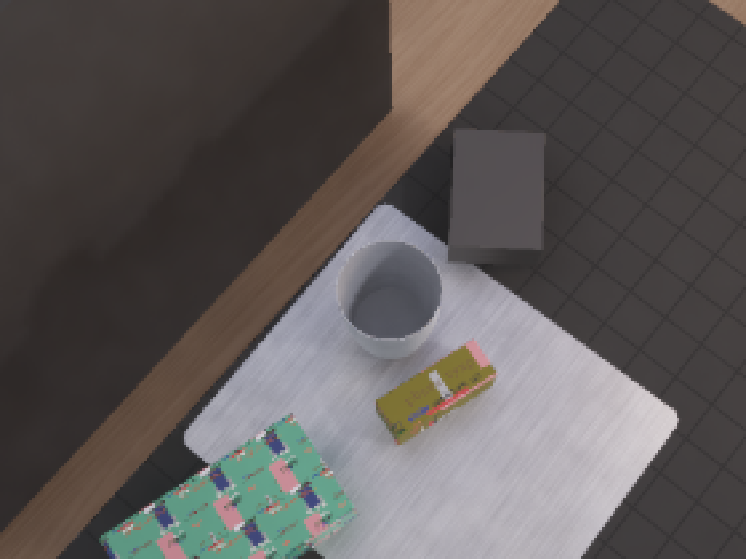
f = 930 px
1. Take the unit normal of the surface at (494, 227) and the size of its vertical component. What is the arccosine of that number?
0°
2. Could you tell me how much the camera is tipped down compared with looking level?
70°
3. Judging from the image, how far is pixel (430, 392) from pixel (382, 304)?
118 millimeters
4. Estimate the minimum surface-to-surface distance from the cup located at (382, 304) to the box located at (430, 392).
22 millimeters
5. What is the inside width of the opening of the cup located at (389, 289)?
90 millimeters
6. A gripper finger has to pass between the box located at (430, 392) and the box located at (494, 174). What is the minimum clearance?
92 millimeters
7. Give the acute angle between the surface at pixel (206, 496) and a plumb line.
90°
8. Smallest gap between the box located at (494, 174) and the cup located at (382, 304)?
40 millimeters
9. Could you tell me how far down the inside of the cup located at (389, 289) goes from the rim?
97 millimeters
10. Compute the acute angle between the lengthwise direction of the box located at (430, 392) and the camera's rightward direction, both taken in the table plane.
32°
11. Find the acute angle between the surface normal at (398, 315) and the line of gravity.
0°
